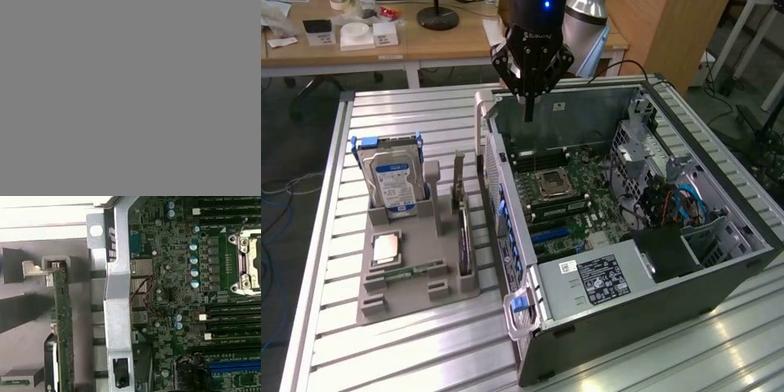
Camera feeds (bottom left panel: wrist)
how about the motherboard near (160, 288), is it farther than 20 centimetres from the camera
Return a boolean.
true
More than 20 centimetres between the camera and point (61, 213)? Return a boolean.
true
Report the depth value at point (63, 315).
roughly 33.2 centimetres
